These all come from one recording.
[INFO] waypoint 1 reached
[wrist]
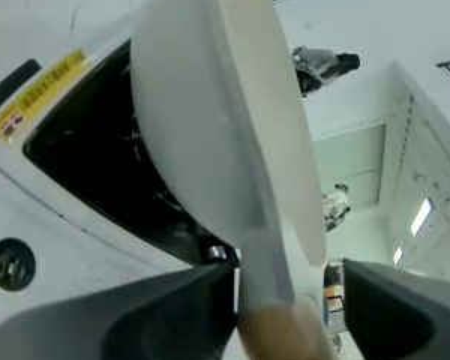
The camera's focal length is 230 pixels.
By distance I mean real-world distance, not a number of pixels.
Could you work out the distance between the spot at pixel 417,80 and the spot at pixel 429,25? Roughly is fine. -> 0.9 metres.
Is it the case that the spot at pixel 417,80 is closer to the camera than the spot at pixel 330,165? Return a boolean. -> True
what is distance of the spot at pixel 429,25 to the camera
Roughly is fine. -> 1.7 metres.
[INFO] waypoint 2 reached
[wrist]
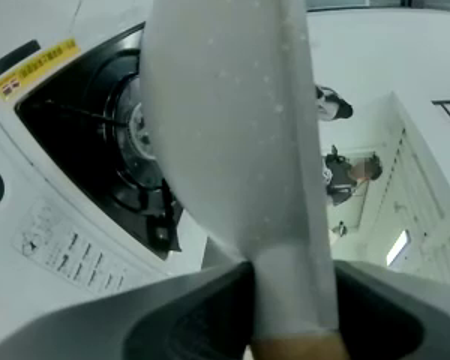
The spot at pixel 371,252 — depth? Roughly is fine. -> 5.1 metres.
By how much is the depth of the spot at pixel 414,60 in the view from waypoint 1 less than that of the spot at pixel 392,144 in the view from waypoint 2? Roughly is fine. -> 1.0 metres.
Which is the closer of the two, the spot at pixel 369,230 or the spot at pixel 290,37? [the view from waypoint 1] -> The spot at pixel 290,37.
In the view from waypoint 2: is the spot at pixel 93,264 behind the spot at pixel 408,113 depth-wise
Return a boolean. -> False
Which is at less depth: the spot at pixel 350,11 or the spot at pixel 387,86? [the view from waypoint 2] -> The spot at pixel 350,11.
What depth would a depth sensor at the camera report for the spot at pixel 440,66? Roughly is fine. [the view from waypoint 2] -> 1.9 metres.
